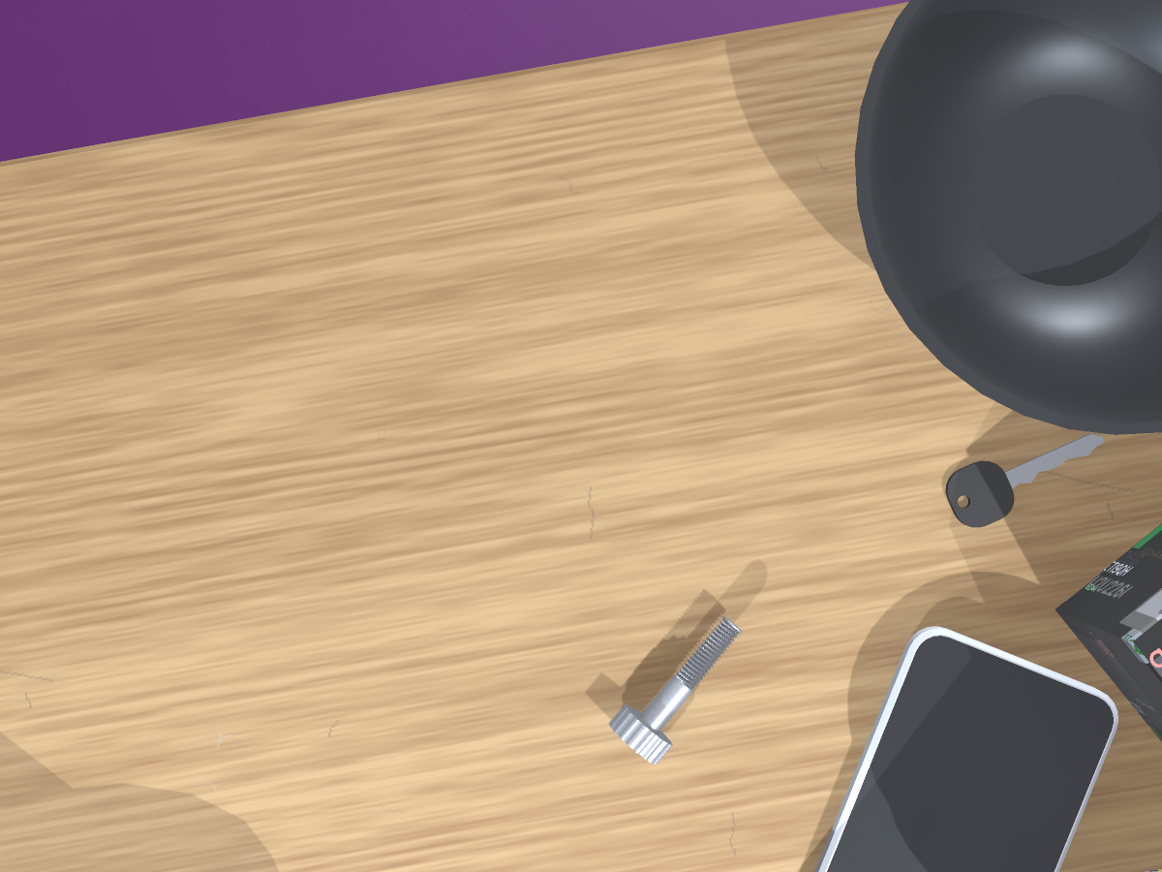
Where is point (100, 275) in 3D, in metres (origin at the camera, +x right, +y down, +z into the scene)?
(-0.150, -0.050, 0.519)

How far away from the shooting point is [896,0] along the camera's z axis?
48.96 inches

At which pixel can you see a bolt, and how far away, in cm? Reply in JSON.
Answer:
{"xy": [671, 698], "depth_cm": 50.8}

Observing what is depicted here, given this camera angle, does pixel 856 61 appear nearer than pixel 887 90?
No

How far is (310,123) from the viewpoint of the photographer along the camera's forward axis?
51.8cm

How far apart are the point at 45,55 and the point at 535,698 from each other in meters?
0.898

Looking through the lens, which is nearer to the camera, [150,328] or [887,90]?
[887,90]

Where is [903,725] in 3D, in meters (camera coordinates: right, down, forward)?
(0.099, 0.089, 0.513)

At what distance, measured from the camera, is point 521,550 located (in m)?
0.520

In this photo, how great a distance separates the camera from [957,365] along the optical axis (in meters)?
0.458

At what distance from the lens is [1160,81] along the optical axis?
509 mm

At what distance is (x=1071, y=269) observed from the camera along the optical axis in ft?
1.689

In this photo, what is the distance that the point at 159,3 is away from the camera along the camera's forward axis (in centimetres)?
124.4

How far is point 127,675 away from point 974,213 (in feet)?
0.984

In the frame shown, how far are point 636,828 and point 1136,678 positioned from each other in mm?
158

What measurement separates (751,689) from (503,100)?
0.199 m

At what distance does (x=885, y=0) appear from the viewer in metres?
1.244
